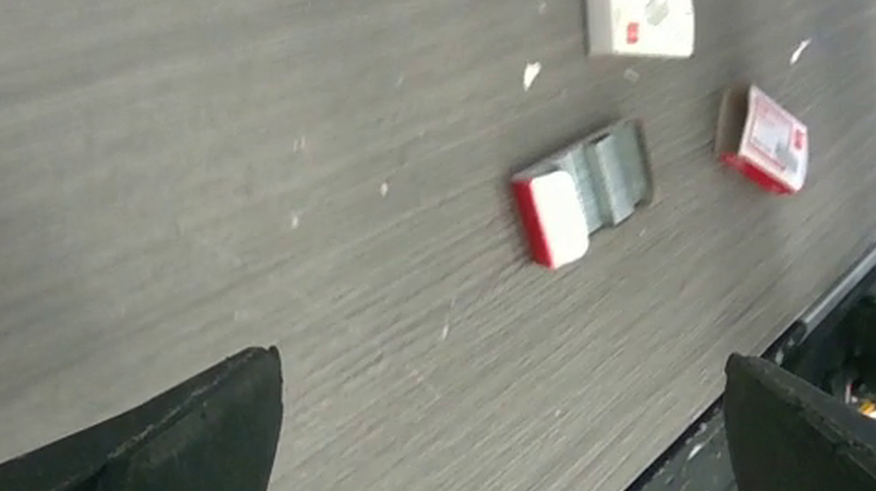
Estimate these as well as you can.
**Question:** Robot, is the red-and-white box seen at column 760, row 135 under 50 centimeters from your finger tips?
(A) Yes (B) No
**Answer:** A

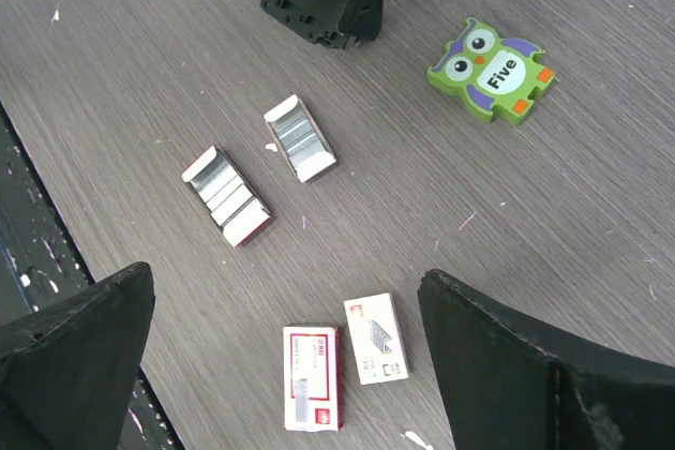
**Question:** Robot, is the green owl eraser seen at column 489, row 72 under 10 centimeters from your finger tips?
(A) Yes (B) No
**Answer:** B

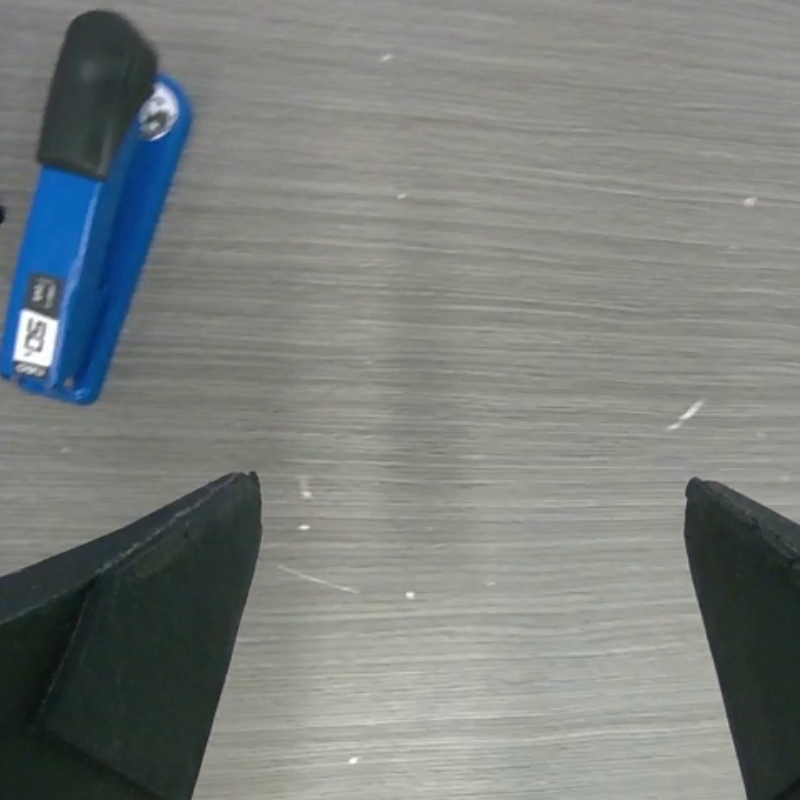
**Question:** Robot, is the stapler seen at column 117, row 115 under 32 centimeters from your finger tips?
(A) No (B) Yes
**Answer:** B

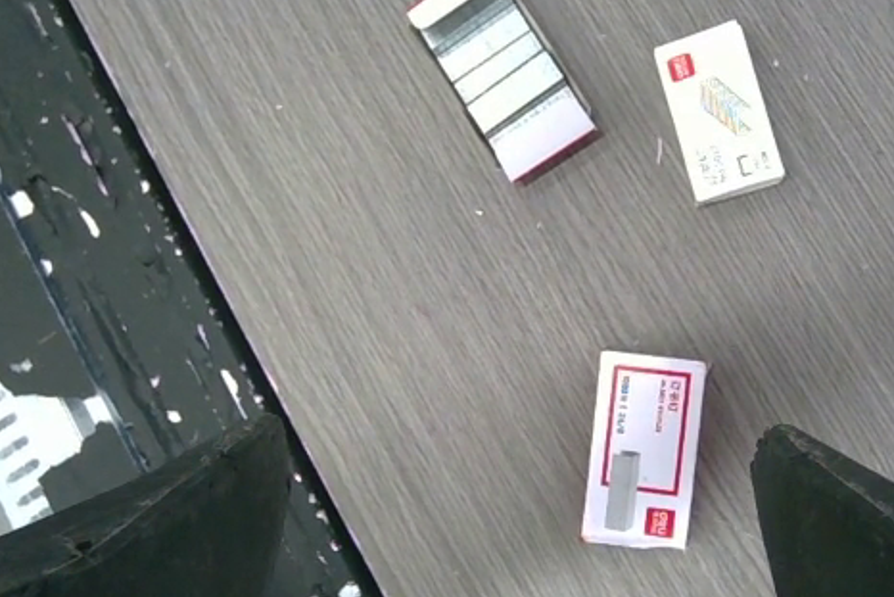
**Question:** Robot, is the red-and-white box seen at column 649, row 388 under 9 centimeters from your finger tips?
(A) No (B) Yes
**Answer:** A

